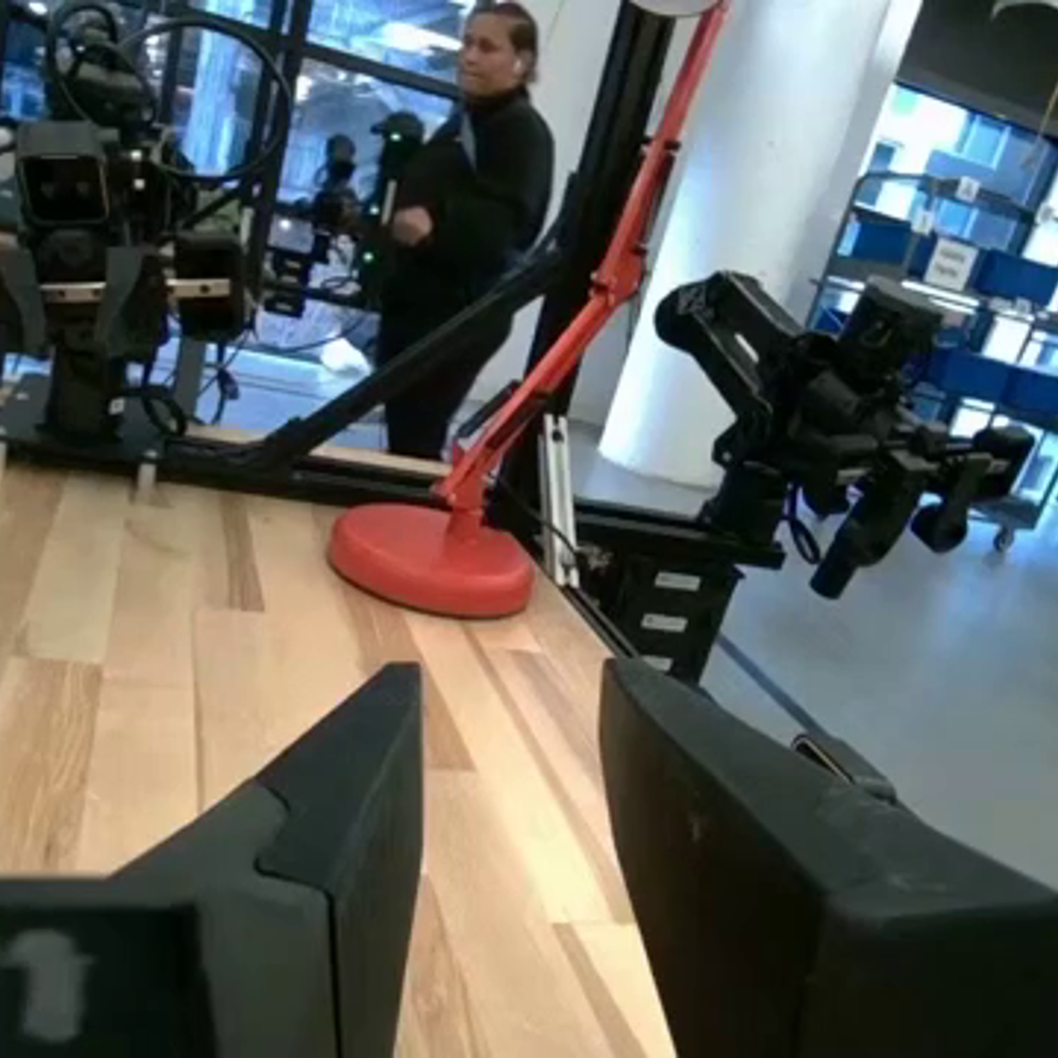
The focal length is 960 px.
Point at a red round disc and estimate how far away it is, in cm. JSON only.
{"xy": [459, 574], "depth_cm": 63.7}
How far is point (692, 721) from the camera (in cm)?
8.8
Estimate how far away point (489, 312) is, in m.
0.777
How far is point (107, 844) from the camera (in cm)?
35.5
